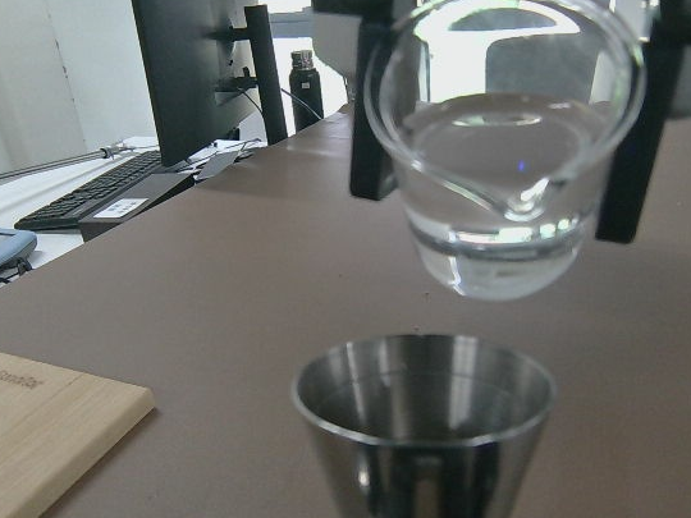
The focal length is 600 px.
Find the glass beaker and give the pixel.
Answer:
[504, 147]

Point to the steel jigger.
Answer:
(424, 455)

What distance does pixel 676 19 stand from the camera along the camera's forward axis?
117mm

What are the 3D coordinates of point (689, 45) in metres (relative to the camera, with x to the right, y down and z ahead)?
(0.071, -0.044, 0.120)

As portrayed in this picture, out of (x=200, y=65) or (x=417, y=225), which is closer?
(x=417, y=225)

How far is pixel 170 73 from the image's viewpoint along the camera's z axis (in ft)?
2.917

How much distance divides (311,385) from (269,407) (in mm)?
243

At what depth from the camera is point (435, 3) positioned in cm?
13.5

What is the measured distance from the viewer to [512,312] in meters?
0.508

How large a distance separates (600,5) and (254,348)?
0.413 meters

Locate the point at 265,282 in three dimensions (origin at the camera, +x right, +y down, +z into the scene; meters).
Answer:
(-0.080, 0.023, 0.603)

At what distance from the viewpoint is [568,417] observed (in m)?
0.387

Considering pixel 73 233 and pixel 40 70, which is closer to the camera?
pixel 73 233

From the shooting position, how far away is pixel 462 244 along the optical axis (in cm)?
14.7

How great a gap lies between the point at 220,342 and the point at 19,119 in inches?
87.08

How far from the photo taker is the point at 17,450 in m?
0.386

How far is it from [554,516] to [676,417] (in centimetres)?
12.2

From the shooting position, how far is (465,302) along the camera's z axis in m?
0.531

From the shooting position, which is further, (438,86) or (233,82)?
(233,82)
